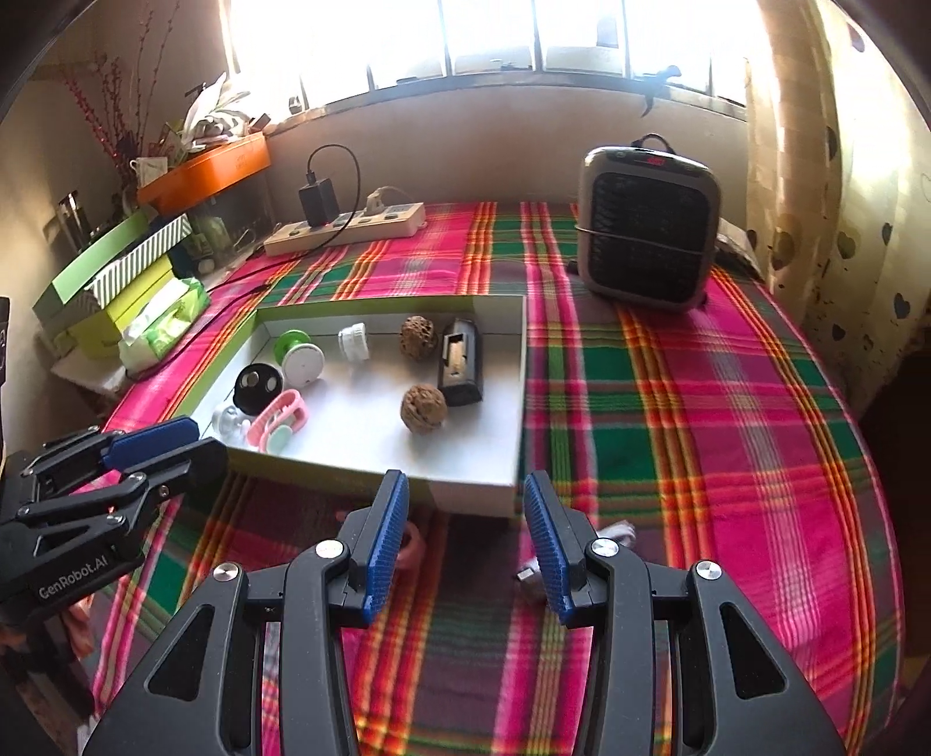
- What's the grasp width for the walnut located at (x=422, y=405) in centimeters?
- About 2.7 cm.
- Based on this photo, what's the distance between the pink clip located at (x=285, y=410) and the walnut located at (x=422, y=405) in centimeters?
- About 9.4 cm.
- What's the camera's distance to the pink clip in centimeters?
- About 21.2 cm.
